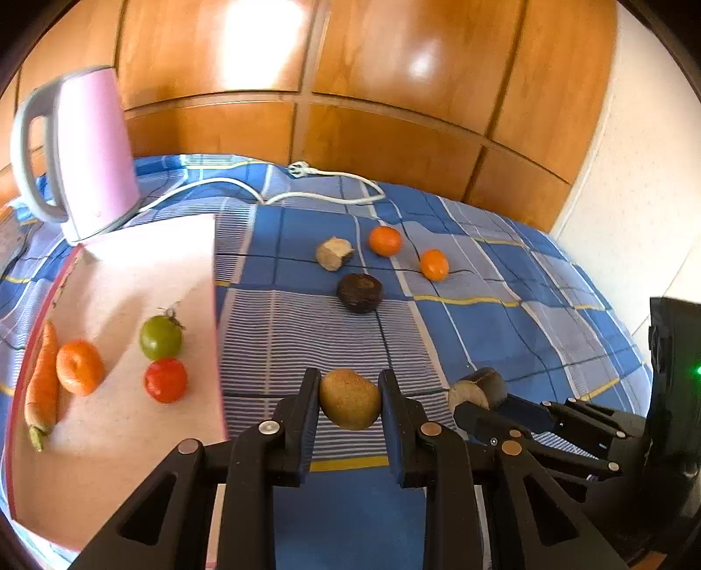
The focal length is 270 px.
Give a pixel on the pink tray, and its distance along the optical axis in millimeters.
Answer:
(132, 272), 211 millimeters

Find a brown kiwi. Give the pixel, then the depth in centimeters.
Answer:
(349, 404), 10.2 centimeters

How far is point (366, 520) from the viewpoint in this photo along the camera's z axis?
119 mm

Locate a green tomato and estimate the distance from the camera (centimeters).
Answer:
[160,336], 14.4 centimeters

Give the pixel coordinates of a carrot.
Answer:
(43,382)

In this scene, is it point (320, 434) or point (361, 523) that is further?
point (320, 434)

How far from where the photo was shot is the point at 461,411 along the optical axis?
15.2 centimetres

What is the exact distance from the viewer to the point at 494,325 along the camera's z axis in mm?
268

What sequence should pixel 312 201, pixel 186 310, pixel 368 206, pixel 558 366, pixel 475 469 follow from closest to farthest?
pixel 475 469 → pixel 186 310 → pixel 558 366 → pixel 312 201 → pixel 368 206

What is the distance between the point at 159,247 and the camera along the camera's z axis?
0.242 metres

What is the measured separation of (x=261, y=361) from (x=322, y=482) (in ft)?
0.310

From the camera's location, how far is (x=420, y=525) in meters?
0.119

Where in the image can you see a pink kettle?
(83, 154)

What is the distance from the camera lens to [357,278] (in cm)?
24.4

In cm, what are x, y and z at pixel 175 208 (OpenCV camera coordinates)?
(-22.8, -12.8, 28.5)

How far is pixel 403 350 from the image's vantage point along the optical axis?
22.0 cm

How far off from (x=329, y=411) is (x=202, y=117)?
513 millimetres

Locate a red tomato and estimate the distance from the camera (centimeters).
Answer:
(165, 379), 13.2 centimeters

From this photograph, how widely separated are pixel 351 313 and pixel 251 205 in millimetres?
188

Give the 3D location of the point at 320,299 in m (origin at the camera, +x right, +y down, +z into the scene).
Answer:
(-0.025, -0.005, 0.245)

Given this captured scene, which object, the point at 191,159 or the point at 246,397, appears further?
the point at 191,159

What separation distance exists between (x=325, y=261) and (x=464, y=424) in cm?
20.0

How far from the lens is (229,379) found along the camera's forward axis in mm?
167
